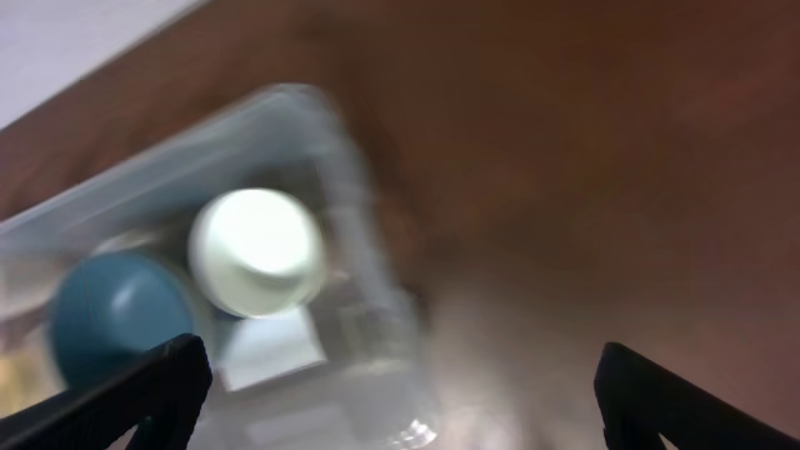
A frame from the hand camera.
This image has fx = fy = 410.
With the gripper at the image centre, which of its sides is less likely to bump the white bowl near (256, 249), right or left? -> Right.
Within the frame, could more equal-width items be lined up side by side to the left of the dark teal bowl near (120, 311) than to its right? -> No.
